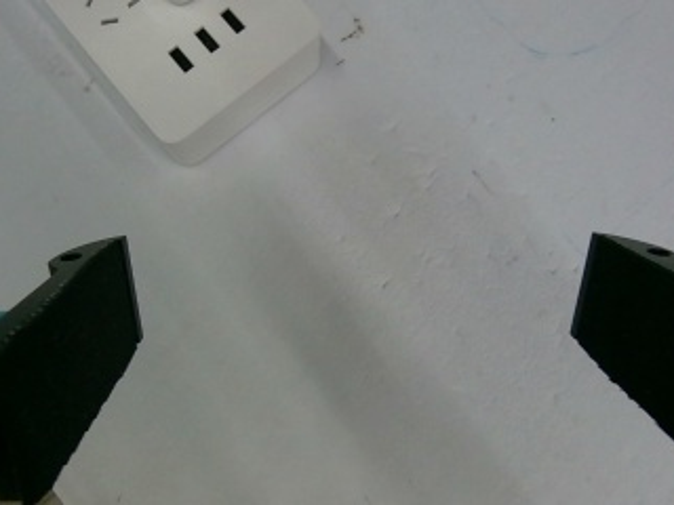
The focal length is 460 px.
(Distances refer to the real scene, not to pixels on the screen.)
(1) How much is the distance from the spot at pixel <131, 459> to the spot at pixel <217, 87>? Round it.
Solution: 6 inches
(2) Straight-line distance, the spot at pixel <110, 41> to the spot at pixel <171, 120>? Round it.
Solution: 2 inches
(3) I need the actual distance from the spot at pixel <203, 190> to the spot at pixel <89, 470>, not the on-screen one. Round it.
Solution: 5 inches
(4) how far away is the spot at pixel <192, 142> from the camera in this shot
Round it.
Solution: 8 inches
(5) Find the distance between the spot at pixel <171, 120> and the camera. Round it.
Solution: 7 inches
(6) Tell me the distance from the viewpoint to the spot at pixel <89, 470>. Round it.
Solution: 7 inches
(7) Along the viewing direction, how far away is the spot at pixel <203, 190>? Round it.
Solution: 8 inches
